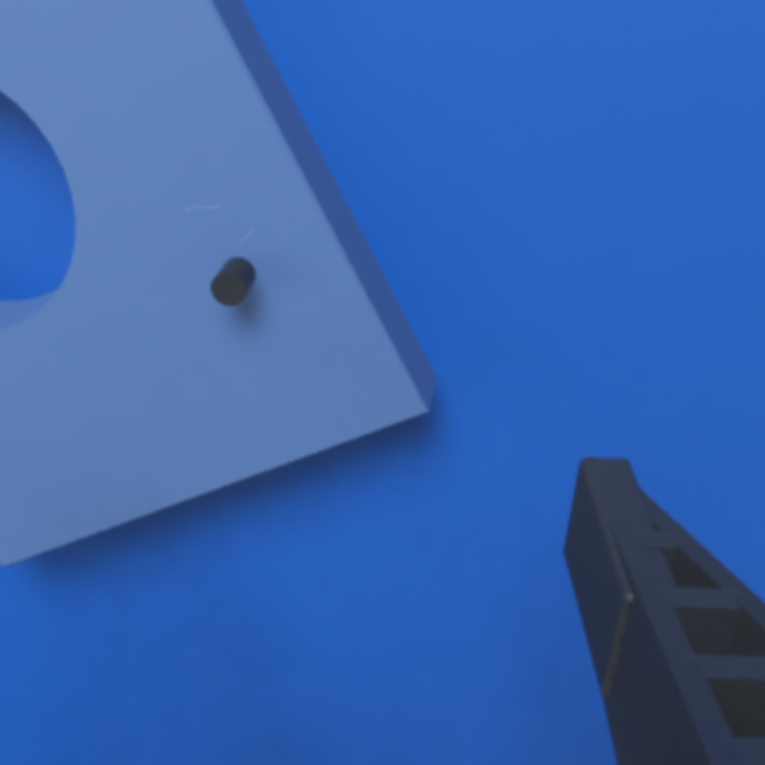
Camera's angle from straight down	28 deg
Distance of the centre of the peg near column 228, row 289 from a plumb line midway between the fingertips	0.02 m
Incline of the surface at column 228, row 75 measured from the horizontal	0 deg
